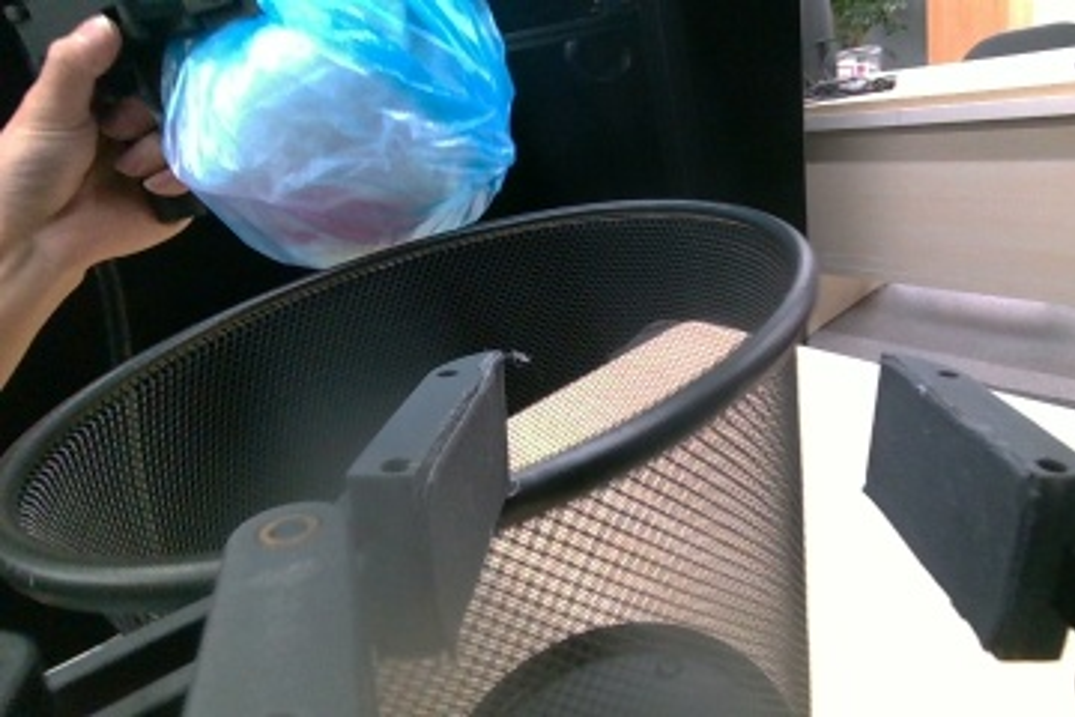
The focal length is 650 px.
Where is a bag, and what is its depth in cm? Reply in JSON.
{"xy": [341, 144], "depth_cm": 26.2}
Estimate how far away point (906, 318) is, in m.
2.110
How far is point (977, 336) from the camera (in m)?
1.908
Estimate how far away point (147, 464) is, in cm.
21.6
